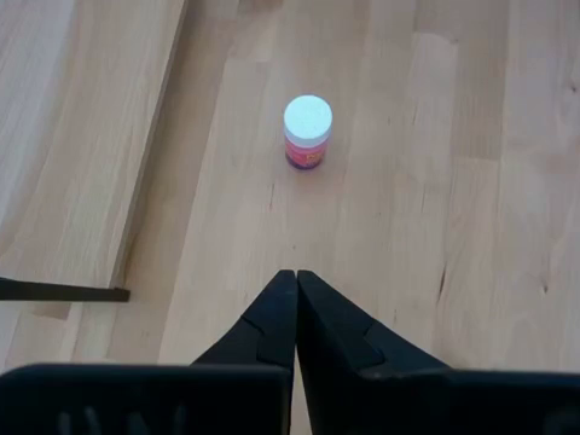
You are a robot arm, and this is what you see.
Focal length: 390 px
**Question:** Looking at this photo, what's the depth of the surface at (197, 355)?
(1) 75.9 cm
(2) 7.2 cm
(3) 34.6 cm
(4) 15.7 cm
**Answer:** (3)

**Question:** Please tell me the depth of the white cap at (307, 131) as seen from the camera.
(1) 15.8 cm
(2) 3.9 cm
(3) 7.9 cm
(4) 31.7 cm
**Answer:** (4)

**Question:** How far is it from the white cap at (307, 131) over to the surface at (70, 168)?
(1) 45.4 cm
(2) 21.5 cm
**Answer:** (2)

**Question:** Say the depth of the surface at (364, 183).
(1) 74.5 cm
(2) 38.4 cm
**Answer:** (2)

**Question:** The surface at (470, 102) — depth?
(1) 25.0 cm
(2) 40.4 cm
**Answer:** (2)

